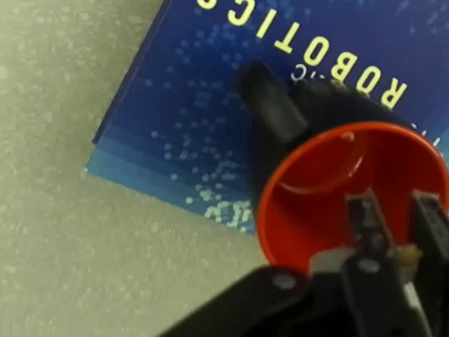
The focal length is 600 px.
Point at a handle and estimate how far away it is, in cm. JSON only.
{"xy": [262, 89], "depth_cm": 25.6}
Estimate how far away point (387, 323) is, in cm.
10.1
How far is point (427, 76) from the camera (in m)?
0.334
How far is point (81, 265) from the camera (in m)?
0.386
